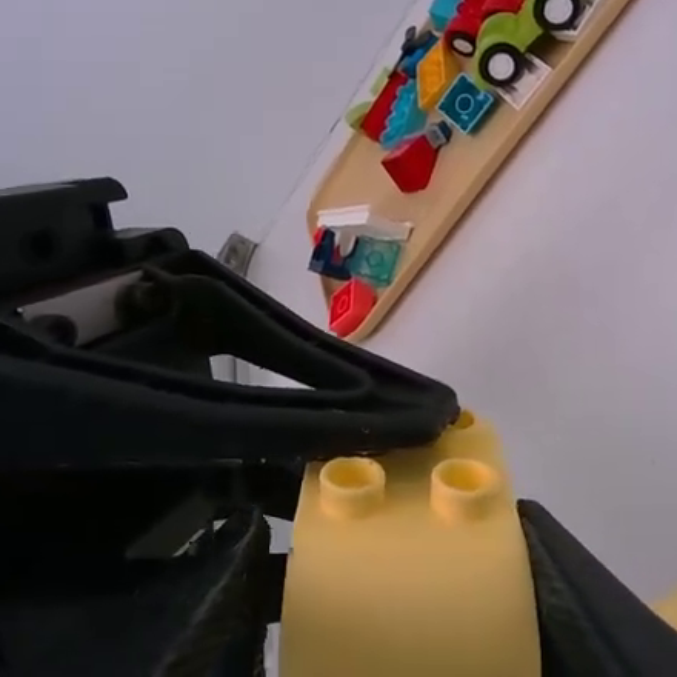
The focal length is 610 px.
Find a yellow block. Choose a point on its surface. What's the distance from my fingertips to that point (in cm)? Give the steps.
Where the fingertips would meet: at (392, 535), depth ≈ 9.5 cm
Yellow block: at (408, 583), depth ≈ 7.4 cm
Ahead = object depth − fingertip depth = 7.4 − 9.5 = -2.1 cm
Right of the fingertips ≈ 0.2 cm
Down from the fingertips ≈ -0.2 cm
Distance = √(ahead² + right² + down²) = √((-2.1)² + 0.2² + (-0.2)²) = 2.1 cm
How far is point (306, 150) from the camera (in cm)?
77.7
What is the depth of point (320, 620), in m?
0.072
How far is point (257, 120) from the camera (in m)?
0.750
